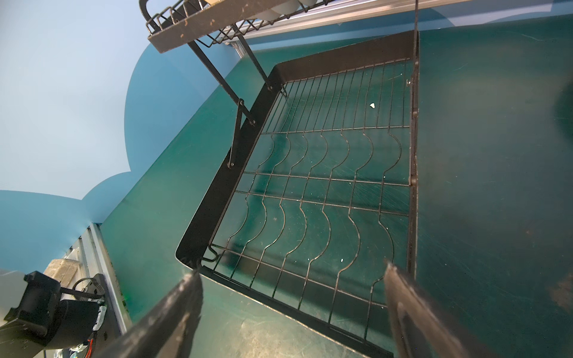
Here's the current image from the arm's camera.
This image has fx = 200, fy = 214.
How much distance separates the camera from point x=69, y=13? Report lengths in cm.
Close to 46.8 cm.
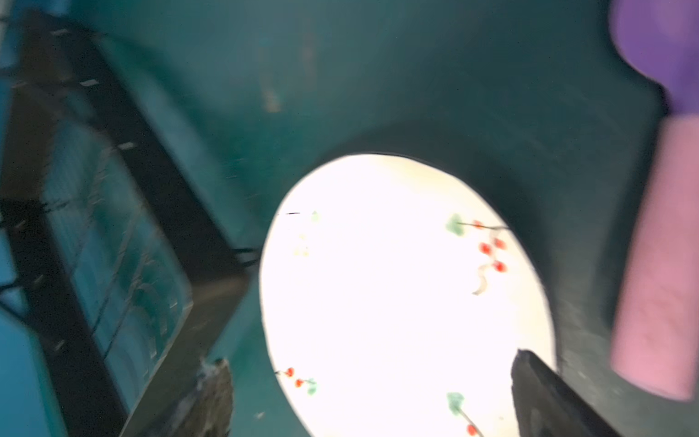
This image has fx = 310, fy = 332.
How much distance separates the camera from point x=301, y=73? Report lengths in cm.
Close to 23.2 cm.
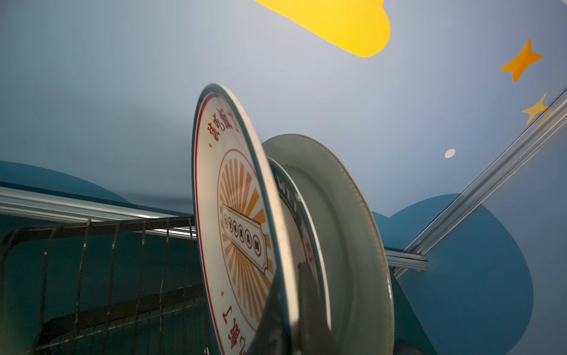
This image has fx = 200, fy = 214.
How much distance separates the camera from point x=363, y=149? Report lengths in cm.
Close to 44.5 cm.
